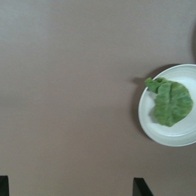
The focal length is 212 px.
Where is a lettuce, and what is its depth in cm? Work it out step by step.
Location: (171, 103)
Endpoints: (154, 103), (189, 95)
Size in the image = sqrt((189 - 154)**2 + (103 - 95)**2) = 36 px
Actual size ~ 8.2 cm
Distance = focal length * actual size / size in the image = 212 * 8.2 / 36 = 48.3 cm
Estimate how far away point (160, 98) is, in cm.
47.9
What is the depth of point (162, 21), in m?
0.45
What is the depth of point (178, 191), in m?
0.59
